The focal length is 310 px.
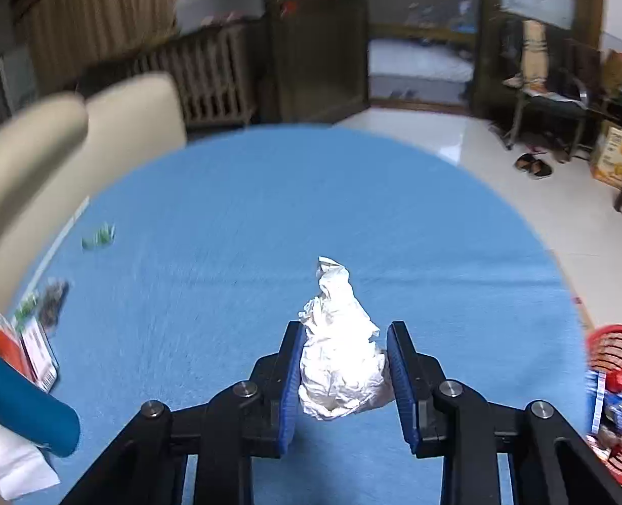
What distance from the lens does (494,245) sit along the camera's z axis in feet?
1.194

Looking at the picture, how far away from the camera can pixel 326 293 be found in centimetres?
13.8

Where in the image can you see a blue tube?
[0,385]

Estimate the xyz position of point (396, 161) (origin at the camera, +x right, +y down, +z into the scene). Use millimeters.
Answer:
(153, -168, 537)

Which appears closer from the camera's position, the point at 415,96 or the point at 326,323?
the point at 326,323

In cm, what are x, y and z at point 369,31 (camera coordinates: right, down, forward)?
(41.5, -174.6, 196.3)

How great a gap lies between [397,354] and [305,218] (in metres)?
0.350

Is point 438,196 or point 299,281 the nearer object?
point 299,281

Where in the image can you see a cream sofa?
(40,157)

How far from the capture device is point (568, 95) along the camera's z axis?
1616 mm

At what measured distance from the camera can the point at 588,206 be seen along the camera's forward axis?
130.5 cm

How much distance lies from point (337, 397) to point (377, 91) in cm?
301.9

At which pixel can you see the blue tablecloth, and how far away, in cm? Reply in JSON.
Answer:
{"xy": [293, 218], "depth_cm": 44.3}

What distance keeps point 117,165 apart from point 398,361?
817 mm

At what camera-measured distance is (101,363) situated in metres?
0.295

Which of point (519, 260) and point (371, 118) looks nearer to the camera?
point (519, 260)

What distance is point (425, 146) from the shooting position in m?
1.875

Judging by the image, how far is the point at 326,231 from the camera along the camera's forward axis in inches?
16.32

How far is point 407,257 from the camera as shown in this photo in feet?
1.205

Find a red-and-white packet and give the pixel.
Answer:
(35,349)

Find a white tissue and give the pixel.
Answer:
(15,461)

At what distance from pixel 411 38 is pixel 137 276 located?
9.312 feet

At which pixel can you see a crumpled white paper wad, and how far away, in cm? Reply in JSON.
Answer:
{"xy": [341, 360], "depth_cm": 10.7}
